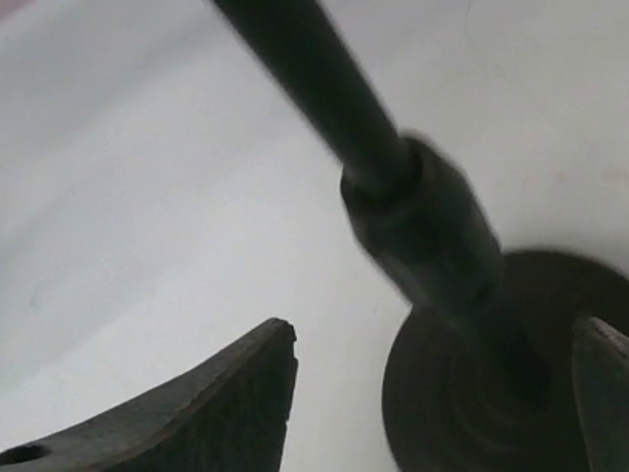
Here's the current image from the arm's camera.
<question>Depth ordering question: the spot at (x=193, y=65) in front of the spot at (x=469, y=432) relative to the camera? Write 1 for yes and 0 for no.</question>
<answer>0</answer>
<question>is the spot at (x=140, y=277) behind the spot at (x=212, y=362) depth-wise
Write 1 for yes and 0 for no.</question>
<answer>1</answer>
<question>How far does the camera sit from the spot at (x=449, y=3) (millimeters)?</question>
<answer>338 mm</answer>
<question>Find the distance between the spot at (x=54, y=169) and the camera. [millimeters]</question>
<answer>406 mm</answer>
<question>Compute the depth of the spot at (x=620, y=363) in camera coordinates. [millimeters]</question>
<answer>106 mm</answer>
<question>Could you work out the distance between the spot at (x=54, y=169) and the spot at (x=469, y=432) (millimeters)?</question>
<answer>289 mm</answer>
